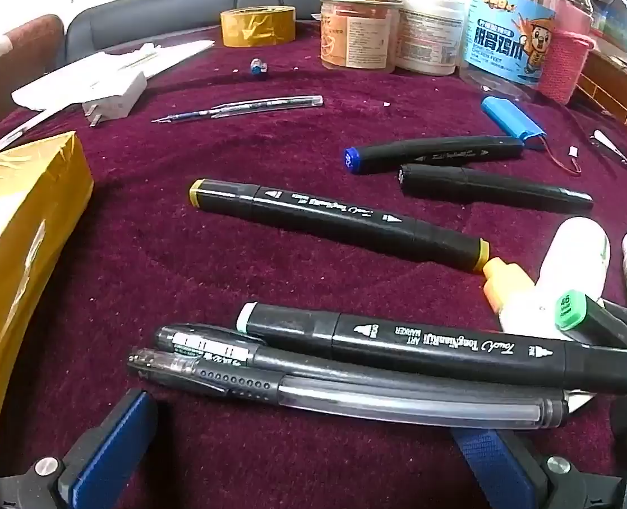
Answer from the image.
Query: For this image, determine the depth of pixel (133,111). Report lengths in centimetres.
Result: Pixel (133,111) sits about 27.2 centimetres away.
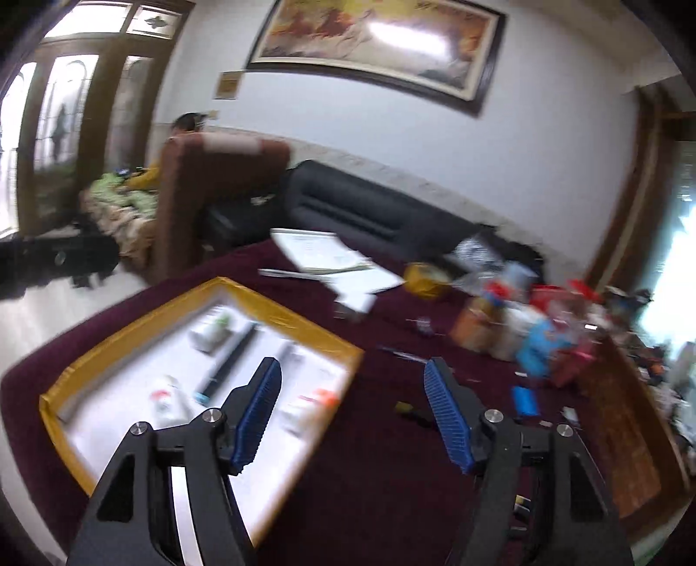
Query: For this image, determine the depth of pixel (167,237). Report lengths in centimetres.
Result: Pixel (167,237) sits about 111.2 centimetres away.
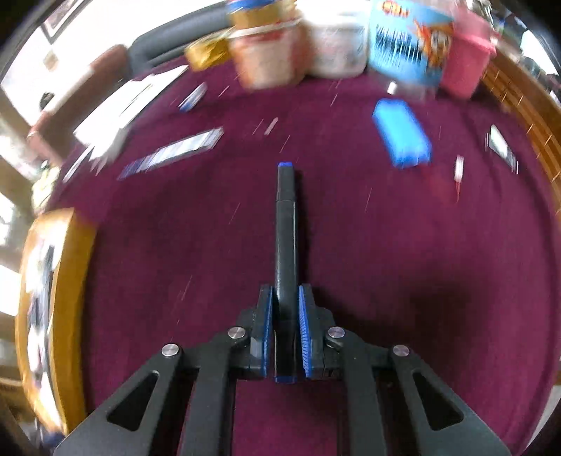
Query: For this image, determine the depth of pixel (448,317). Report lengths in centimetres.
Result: Pixel (448,317) sits about 10.7 centimetres away.
